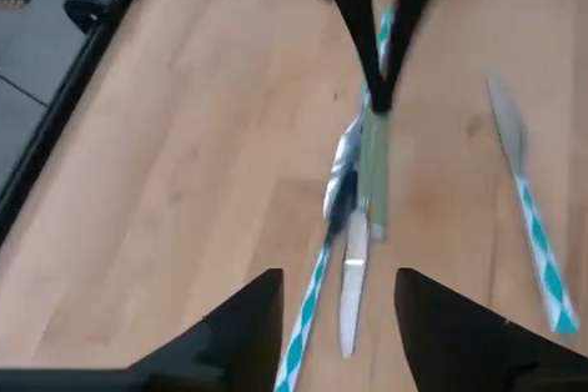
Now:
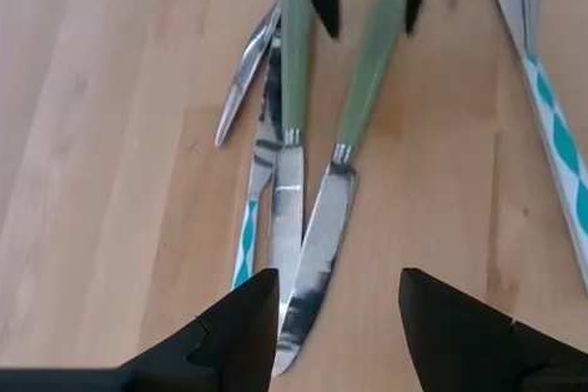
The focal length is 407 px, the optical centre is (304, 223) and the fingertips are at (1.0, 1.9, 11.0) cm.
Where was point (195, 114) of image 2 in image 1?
[285, 182]
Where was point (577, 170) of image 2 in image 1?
[546, 253]
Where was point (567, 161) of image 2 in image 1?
[540, 246]
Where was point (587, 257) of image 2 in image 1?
[549, 307]
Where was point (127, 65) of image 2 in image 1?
[233, 141]
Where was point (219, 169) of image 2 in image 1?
[299, 225]
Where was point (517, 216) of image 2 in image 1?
[506, 279]
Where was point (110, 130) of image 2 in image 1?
[215, 186]
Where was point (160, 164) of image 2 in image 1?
[254, 215]
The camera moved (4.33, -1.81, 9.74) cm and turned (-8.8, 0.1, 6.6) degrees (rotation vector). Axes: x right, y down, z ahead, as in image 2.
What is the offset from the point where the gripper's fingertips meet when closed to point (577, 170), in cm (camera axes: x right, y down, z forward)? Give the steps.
In image 1: (546, 253)
Lens distortion: small
Without the rotation = (546, 253) rotated by (8.8, -0.1, -6.6) degrees = (545, 162)
Parallax in x = 545 − 577 = -32 px
Pixels from centre = 545 − 304 = 241 px
Depth = (focal length × move right − pixels from centre × move ahead) / parallax = (407 × 4.33 − 241 × 9.74) / (-32) = (1762.31 − 2347.34) / (-32) = -585.03 / (-32) = 18.3 cm
Right of the camera ≈ 12.4 cm
Down from the camera ≈ -2.4 cm
From the fingertips = (right, down, depth) − fingertips = (12.4, -2.4, 18.3) − (1.0, 1.9, 11.0) = (11.4, -4.3, 7.3) cm
Between the fingers? no
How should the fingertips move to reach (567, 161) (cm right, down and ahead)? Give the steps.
In image 1: (540, 246)
Lens distortion: small
Without the rotation = (540, 246) rotated by (8.8, -0.1, -6.6) degrees = (538, 156)
Parallax in x = 538 − 567 = -29 px
Pixels from centre = 538 − 304 = 234 px
Depth = (focal length × move right − pixels from centre × move ahead) / parallax = (407 × 4.33 − 234 × 9.74) / (-29) = (1762.31 − 2279.16) / (-29) = -516.85 / (-29) = 17.8 cm
Right of the camera ≈ 11.6 cm
Down from the camera ≈ -2.8 cm
From the fingertips = (right, down, depth) − fingertips = (11.6, -2.8, 17.8) − (1.0, 1.9, 11.0) = (10.6, -4.7, 6.8) cm
Between the fingers? no
